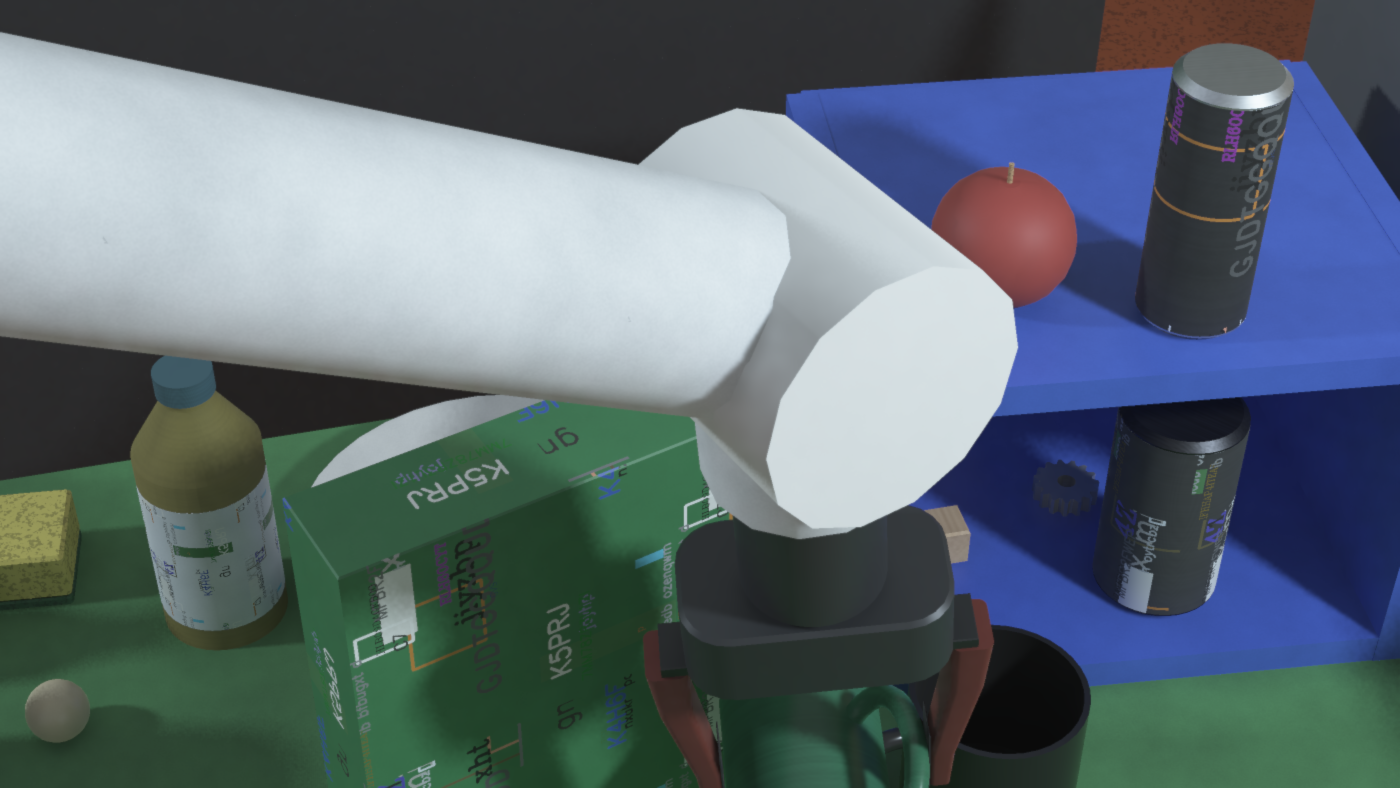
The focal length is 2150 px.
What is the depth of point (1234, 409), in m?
1.089
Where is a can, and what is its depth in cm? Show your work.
Position in the image: (1169, 502)
Opposite edges: (1104, 491), (1231, 512)
Size in pixels = √((1231 − 1104)² + (512 − 491)²) = 129 px
Real size ≈ 6.5 cm
Depth = focal length × real size / size in pixels = 2150 × 6.5 / 129 = 108.3 cm
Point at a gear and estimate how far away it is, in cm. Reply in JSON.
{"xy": [1065, 488], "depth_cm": 121.0}
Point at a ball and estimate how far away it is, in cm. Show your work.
Position in the image: (57, 710)
Opposite edges: (25, 710), (89, 710)
Size in pixels = 89 − 25 = 64 px
Real size ≈ 3.1 cm
Depth = focal length × real size / size in pixels = 2150 × 3.1 / 64 = 104.1 cm
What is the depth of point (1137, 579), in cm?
113.0
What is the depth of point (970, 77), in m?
1.653
